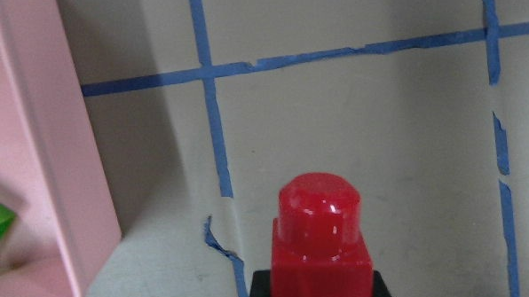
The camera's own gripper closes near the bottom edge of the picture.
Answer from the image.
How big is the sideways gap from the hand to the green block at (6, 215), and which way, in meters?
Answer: 0.239 m left
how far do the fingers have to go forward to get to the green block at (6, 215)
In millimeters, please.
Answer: 172 mm
